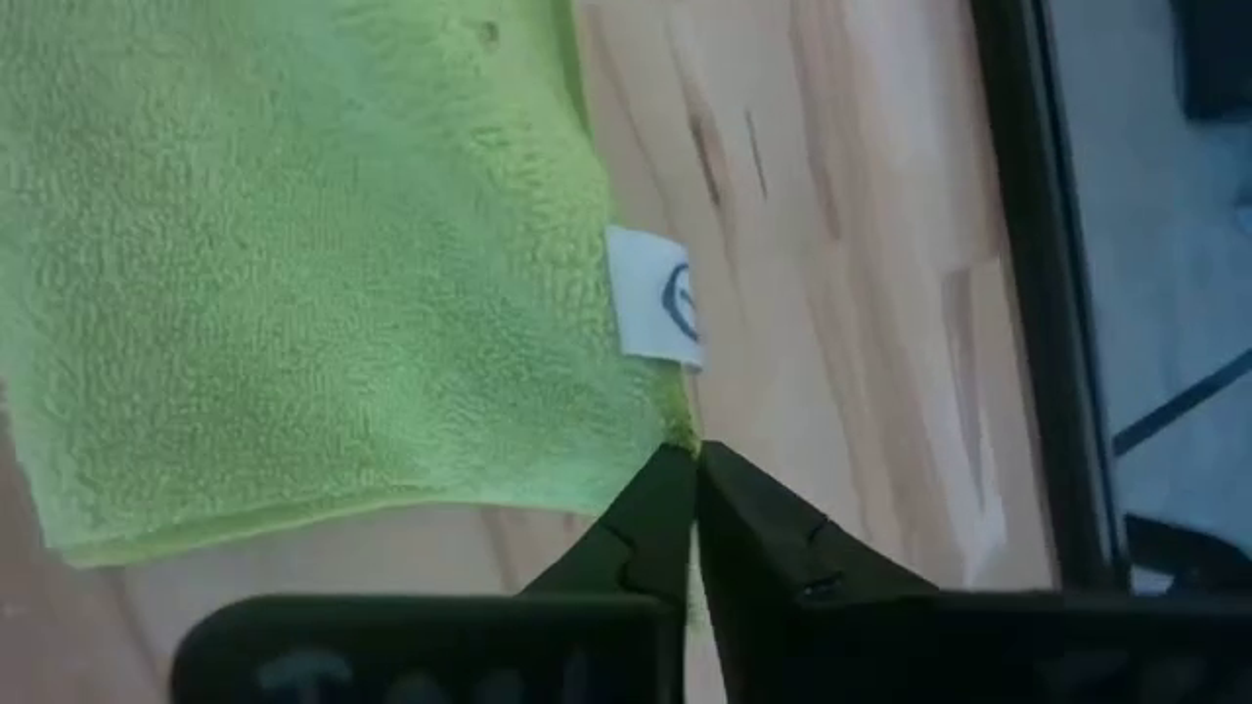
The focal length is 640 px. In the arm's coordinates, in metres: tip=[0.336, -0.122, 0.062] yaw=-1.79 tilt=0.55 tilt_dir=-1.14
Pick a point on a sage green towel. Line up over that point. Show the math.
Sage green towel: at (310, 343)
Where the gripper would land: (547, 412)
Error right in the picture ≈ -0.060 m
Error up in the picture ≈ 0.020 m
Picture right, in the arm's axes = (cos(yaw), sin(yaw)) = (cos(-1.79), sin(-1.79)) = (-0.217, -0.976)
Picture up, in the arm's axes = (-sin(yaw), cos(yaw)) = (0.976, -0.217)
Move = error right × picture right + error up × picture up = -0.060 × (-0.217, -0.976) + 0.020 × (0.976, -0.217) = (0.033, 0.054) m
Target = tip + move = (0.336, -0.122) + (0.033, 0.054) = (0.369, -0.068) m
Length of the move = √(0.033² + 0.054²) = 0.063 m
Lined up to begin with (within 0.02 m)? 0.063 ≥ 0.02, so no
